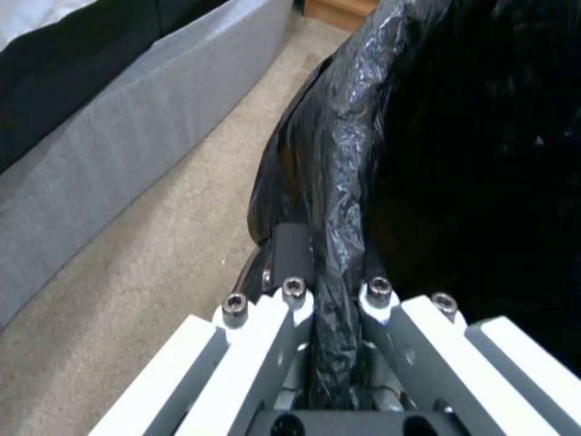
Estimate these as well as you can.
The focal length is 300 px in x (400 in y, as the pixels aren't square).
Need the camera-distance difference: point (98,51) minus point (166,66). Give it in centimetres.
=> -11.3
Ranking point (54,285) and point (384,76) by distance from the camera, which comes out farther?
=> point (54,285)
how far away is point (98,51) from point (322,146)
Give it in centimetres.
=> 39.9
